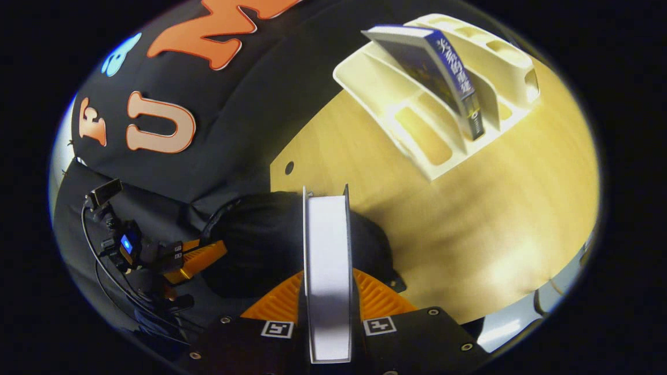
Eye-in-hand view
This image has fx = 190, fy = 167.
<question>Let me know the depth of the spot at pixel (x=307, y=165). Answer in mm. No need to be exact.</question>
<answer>Around 594 millimeters</answer>
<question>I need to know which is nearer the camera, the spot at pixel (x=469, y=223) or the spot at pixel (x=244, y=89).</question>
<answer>The spot at pixel (x=469, y=223)</answer>
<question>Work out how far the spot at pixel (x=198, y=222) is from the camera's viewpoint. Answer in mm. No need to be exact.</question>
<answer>Around 749 millimeters</answer>
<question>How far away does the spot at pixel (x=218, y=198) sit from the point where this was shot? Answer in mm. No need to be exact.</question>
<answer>Around 871 millimeters</answer>
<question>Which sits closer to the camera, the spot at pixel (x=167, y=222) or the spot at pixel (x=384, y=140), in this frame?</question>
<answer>The spot at pixel (x=384, y=140)</answer>
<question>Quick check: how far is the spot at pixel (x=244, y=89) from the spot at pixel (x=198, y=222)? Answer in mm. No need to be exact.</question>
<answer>Around 751 millimeters</answer>
